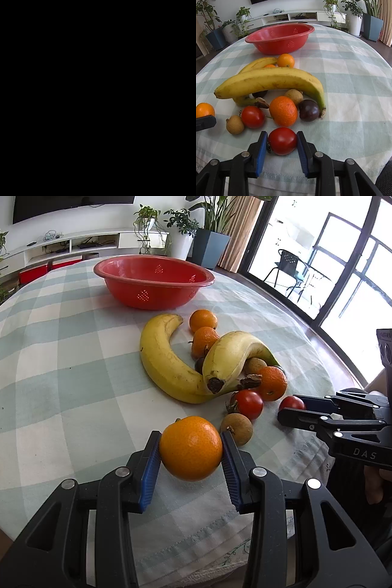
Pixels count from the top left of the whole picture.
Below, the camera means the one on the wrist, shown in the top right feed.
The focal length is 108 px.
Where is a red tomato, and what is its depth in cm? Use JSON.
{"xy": [282, 141], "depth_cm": 10.7}
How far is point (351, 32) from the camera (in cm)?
131.0
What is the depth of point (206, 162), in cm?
12.5
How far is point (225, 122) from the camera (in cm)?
16.9
